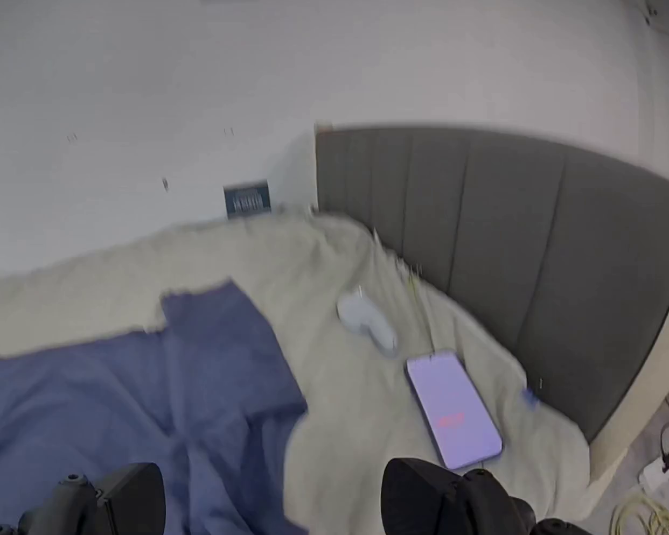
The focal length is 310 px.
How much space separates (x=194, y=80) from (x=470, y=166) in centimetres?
102.7

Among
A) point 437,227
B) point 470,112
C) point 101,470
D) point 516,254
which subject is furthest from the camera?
point 470,112

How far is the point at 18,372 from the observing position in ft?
1.06

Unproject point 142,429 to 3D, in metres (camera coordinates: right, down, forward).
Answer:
(-0.228, 0.190, 0.280)

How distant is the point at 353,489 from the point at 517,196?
391 millimetres

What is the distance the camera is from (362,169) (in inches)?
30.57

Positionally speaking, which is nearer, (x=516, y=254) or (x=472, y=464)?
(x=472, y=464)

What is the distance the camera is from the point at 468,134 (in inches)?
16.63

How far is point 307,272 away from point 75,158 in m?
1.04

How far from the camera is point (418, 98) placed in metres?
1.28

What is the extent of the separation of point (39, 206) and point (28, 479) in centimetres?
116.6

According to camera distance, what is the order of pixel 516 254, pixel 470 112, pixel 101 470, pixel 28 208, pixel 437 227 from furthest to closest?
1. pixel 470 112
2. pixel 28 208
3. pixel 437 227
4. pixel 516 254
5. pixel 101 470

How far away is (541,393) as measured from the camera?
0.32 metres

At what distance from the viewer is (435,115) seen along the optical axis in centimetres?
134.5

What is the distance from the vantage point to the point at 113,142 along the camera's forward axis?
0.90 metres

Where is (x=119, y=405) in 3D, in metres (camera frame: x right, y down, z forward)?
(-0.281, 0.175, 0.305)

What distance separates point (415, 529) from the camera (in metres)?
0.06

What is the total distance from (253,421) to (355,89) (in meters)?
1.28

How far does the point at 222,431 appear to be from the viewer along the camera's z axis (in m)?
0.30

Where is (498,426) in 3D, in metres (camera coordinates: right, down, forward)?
(0.204, 0.173, 0.302)

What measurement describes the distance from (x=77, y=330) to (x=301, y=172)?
100.6 centimetres

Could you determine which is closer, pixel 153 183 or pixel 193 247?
pixel 193 247

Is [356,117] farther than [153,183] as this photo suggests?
Yes
